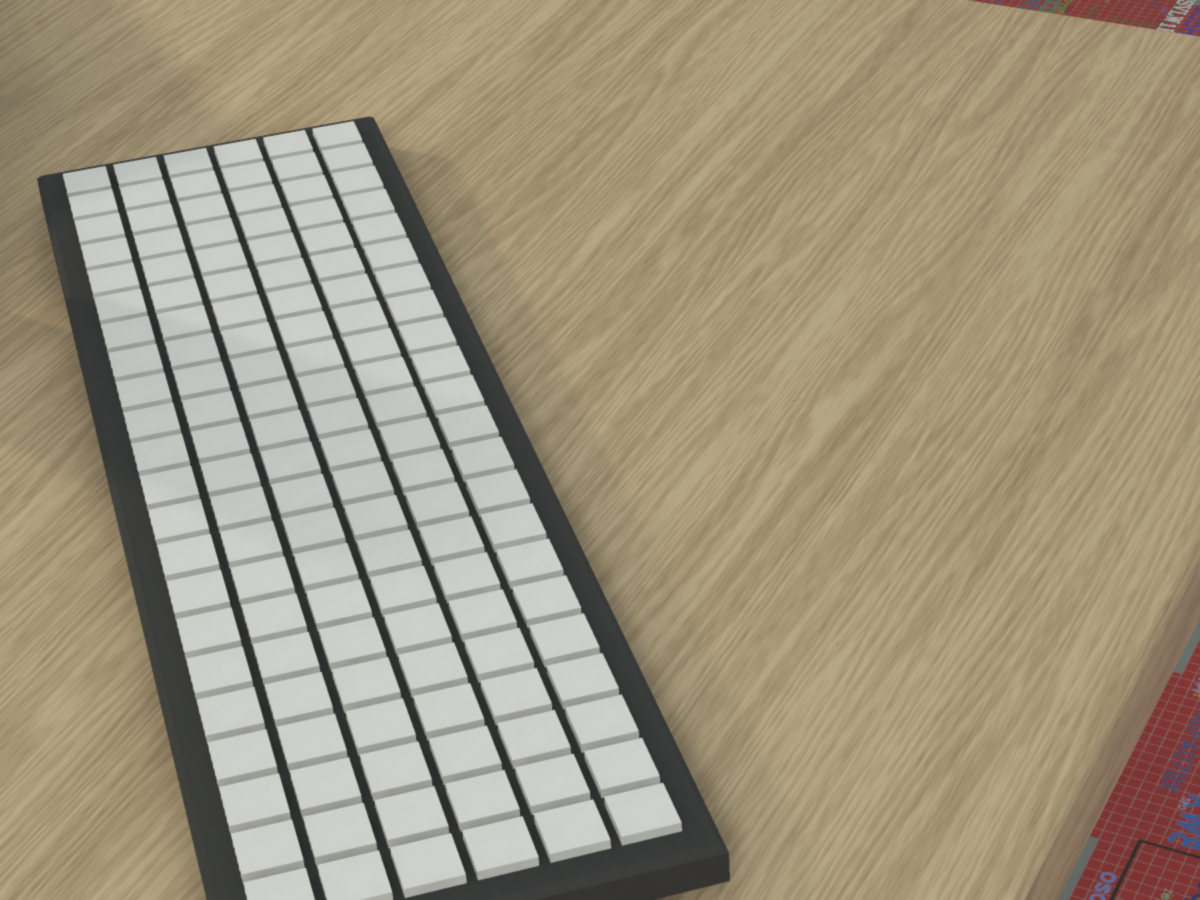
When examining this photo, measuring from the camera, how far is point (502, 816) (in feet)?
2.248

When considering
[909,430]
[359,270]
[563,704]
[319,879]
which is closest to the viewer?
[319,879]

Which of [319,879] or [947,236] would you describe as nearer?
[319,879]

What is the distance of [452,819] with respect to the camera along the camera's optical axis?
0.688 meters

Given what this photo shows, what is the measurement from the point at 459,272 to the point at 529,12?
21.4 cm

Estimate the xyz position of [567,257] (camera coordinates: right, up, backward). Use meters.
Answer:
(-0.012, 0.069, -0.950)

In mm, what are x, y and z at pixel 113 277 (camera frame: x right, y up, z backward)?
(-170, 60, -922)

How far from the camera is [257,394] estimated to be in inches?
33.67

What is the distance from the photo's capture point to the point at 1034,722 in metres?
0.728

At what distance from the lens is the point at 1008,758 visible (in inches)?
28.19

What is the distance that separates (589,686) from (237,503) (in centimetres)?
14.3

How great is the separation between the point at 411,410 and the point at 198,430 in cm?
6.8

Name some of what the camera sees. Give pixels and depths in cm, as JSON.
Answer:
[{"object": "keyboard", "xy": [353, 547], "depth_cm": 78.9}]

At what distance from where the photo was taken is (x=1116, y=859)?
65.26 inches

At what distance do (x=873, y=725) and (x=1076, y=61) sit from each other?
41.4 centimetres

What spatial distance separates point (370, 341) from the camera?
87.8 centimetres

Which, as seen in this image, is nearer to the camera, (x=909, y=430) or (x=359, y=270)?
(x=909, y=430)

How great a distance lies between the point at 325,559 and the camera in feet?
2.557
